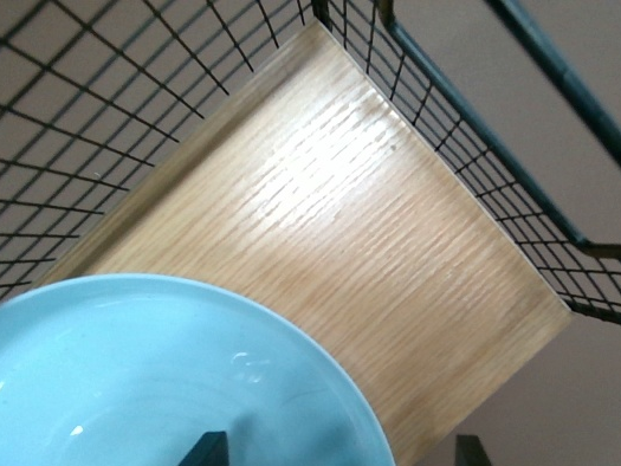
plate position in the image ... <149, 392>
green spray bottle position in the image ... Not in this picture
